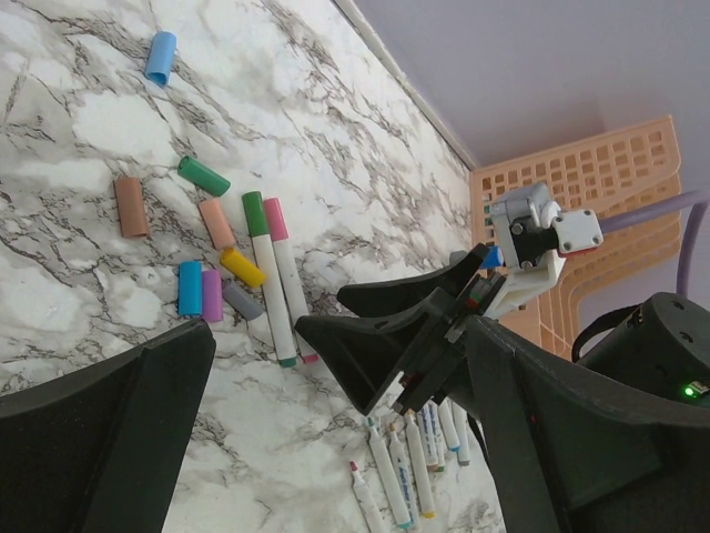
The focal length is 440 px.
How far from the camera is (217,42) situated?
0.299 meters

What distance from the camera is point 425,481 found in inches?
16.66

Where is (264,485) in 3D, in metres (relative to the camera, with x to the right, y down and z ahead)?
(-0.060, 0.136, 0.276)

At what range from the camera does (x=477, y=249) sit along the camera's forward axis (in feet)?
0.941

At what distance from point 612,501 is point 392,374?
19.5 cm

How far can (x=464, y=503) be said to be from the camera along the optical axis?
510 mm

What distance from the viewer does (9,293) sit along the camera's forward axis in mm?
181

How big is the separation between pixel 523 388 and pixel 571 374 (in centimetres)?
1.2

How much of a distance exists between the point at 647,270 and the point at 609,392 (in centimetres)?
88.8

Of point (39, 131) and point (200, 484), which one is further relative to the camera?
point (200, 484)

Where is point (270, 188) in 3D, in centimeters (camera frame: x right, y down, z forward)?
(-6.6, -6.2, 32.1)

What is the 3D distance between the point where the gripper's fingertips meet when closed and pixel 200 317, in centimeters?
13.5

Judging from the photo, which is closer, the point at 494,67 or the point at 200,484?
the point at 200,484

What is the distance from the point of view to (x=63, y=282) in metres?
0.199

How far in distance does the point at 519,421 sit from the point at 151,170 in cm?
22.9

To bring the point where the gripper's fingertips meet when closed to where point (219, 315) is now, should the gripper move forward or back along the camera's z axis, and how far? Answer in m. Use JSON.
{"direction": "forward", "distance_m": 0.106}

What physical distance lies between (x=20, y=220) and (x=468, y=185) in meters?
0.614

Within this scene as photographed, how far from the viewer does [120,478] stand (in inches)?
3.57

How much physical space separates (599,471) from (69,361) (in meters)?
0.213

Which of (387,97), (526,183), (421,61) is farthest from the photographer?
(526,183)

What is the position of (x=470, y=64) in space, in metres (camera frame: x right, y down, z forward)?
(0.145, -0.269, 0.560)

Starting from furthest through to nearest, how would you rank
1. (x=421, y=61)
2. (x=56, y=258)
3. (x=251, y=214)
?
(x=421, y=61) → (x=251, y=214) → (x=56, y=258)

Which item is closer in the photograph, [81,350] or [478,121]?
[81,350]

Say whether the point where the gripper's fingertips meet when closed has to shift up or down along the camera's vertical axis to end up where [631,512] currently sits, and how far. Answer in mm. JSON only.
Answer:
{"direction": "down", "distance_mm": 18}

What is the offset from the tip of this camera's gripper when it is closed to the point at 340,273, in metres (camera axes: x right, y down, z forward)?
(-0.009, -0.017, 0.228)

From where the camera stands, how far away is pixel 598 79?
1.866 feet

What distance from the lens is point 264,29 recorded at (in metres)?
0.342
